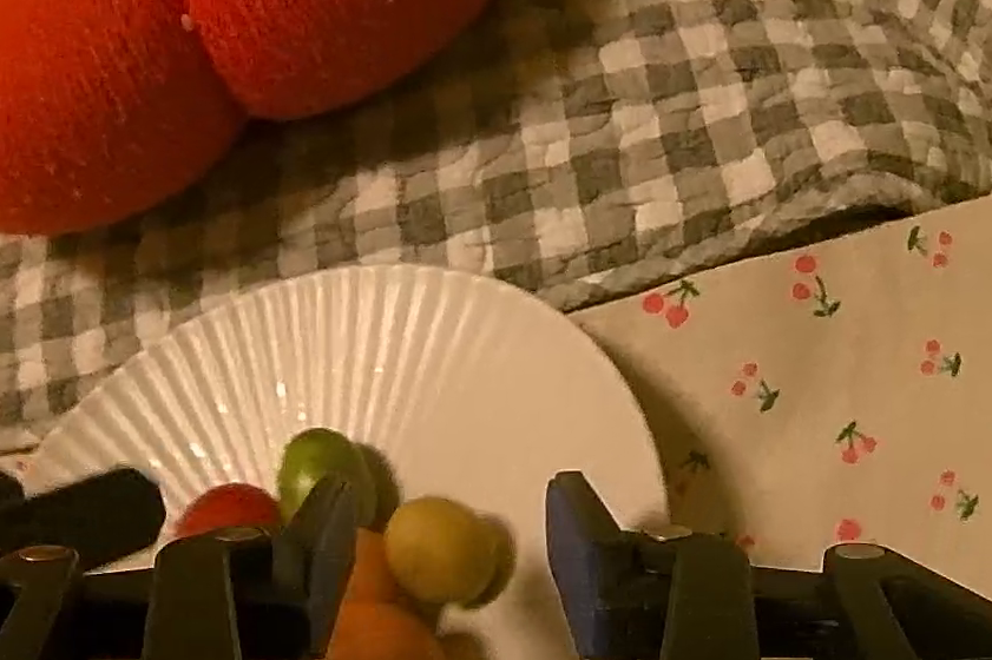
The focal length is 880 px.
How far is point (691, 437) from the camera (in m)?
0.234
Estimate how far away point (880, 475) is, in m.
0.205
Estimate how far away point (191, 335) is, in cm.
28.6
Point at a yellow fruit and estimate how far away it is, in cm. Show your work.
Location: (446, 549)
Opposite edges: (386, 550), (498, 550)
Span in the image = 498 - 386 = 112 px
True span ≈ 2.7 cm
Distance from the camera = focal length * true span / span in the image = 880 * 2.7 / 112 = 21.2 cm
